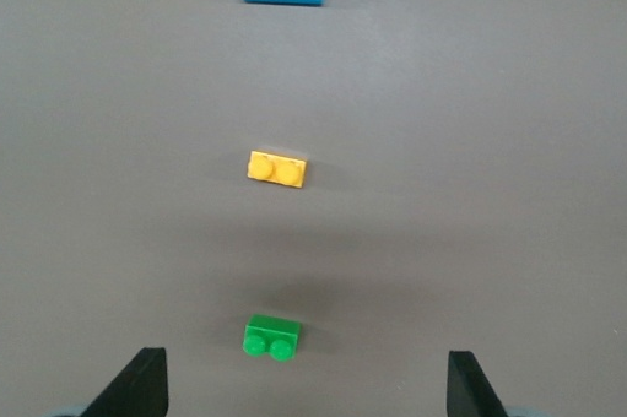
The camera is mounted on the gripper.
Coming at the yellow block at (x=277, y=168) from the side opposite the gripper: is that from the right or left in the image? left
If I crop the image to keep only what lies left of the gripper, will the yellow block at (x=277, y=168) still be in the crop? yes
